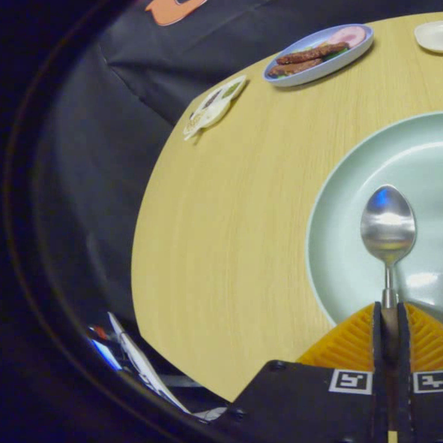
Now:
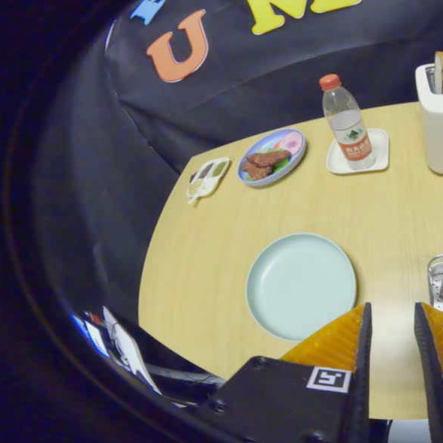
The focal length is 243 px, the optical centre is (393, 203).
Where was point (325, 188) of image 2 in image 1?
[430, 69]
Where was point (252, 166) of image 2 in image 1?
[288, 64]
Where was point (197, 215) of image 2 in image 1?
[197, 154]
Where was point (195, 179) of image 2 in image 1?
[196, 113]
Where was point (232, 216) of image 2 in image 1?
[257, 134]
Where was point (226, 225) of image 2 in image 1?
[246, 149]
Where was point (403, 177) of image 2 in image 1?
out of view
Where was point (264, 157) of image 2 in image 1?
[307, 51]
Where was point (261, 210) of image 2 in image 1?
[314, 111]
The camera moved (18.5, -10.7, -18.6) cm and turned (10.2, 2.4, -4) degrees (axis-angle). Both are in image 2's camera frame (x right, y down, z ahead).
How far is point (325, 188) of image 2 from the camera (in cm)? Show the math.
In image 1: (430, 69)
Lens distortion: too large to triangulate
Depth: about 48.0 cm
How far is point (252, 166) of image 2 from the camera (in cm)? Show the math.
In image 1: (288, 64)
Lens distortion: too large to triangulate
Depth: about 53.2 cm
